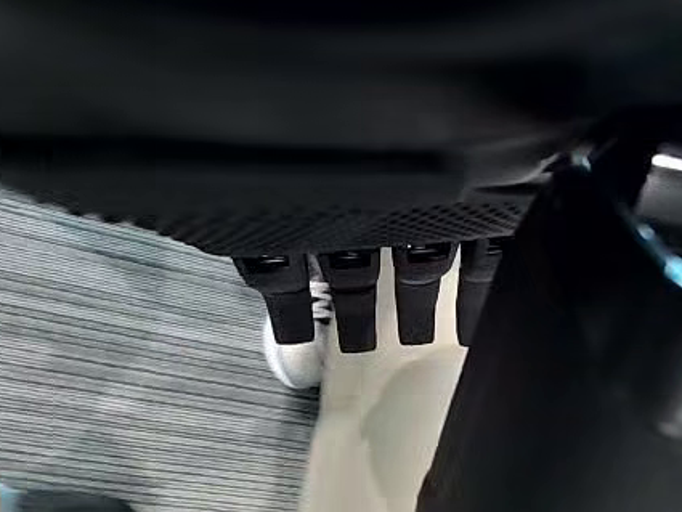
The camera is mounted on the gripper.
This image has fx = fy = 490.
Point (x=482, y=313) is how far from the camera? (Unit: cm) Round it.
7 centimetres.
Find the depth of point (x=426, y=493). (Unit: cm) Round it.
8 centimetres.
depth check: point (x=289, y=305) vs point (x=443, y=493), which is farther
Point (x=289, y=305).
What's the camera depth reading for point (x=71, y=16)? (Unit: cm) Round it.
5 centimetres.
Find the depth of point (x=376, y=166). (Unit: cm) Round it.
6 centimetres.
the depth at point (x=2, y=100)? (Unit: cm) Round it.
6 centimetres.
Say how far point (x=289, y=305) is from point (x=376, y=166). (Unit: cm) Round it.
13 centimetres.
